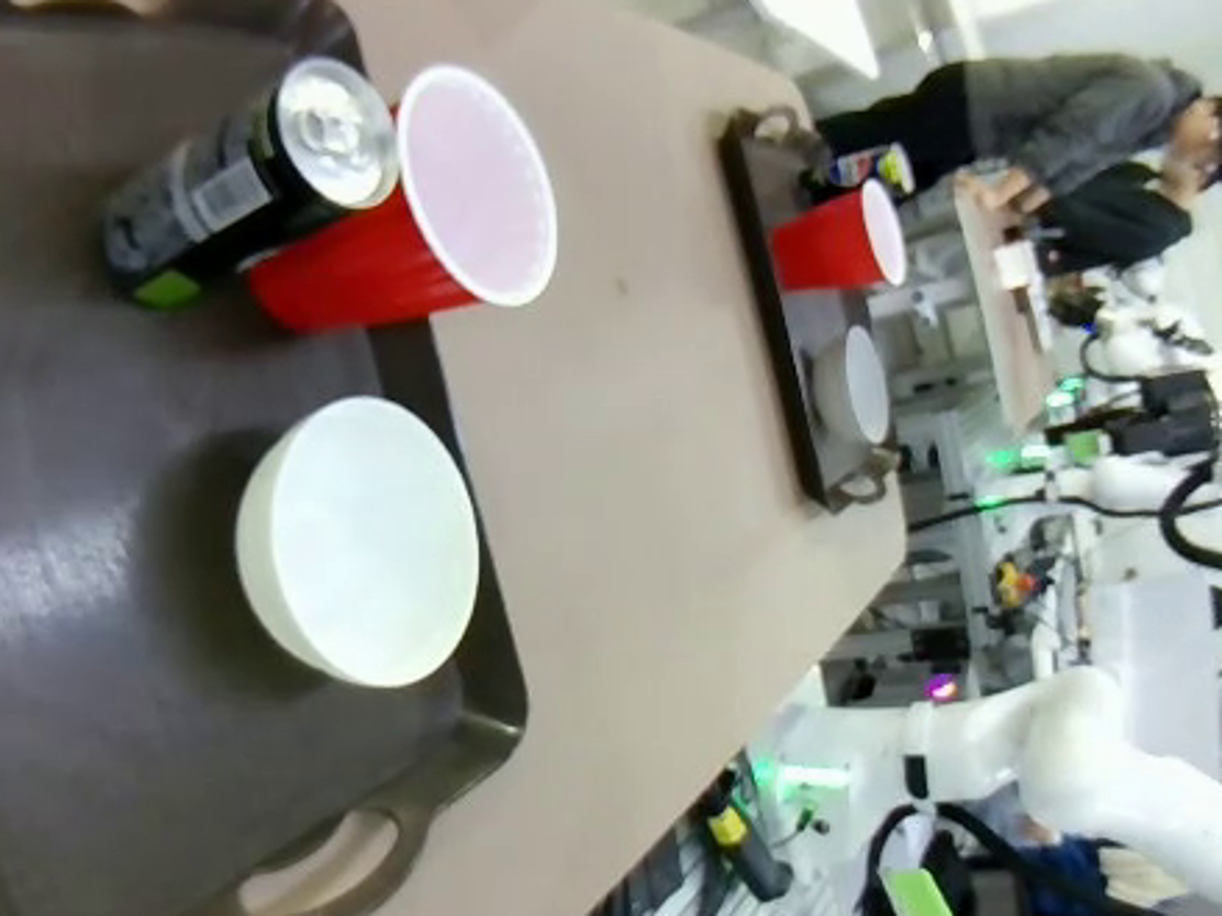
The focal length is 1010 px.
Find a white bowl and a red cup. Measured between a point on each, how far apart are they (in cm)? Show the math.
White bowl: at (354, 530), depth ≈ 37.9 cm
Red cup: at (460, 238), depth ≈ 38.0 cm
Offset across the image ≈ 12.0 cm
Depth offset = 38.0 - 37.9 = 0.1 cm
Total distance = sqrt(offset across the image^2 + depth offset^2) = sqrt(12.0^2 + 0.1^2) = 12.0 cm
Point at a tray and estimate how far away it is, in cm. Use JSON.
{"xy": [51, 441], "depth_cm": 32.5}
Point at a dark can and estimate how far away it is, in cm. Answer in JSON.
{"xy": [293, 162], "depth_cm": 28.8}
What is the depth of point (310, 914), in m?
0.372
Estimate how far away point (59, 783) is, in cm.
31.2
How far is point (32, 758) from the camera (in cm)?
30.5
